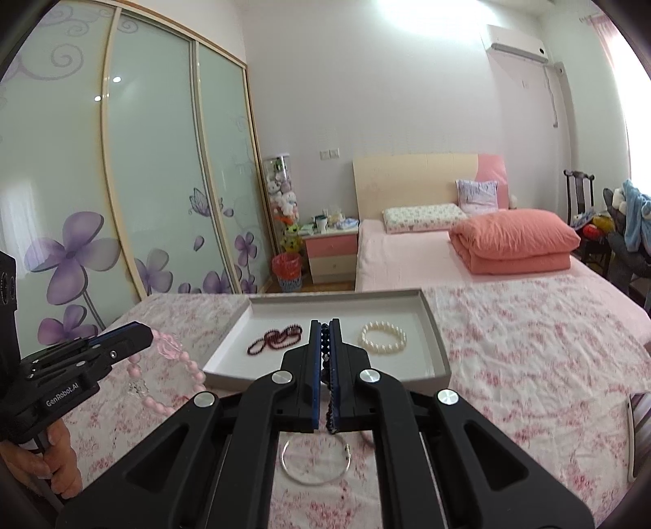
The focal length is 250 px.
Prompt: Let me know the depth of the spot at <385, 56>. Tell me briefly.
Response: I'd estimate 1.69 m.

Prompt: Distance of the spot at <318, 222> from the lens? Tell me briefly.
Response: Around 2.17 m.

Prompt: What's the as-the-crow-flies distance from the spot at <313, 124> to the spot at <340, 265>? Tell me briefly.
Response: I'd say 1.33 m.

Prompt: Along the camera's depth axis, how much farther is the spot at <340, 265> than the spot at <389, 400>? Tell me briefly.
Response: Approximately 2.09 m.

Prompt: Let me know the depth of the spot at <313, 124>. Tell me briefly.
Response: It's 2.06 m away.

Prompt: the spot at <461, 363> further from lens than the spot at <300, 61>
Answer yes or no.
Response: No.

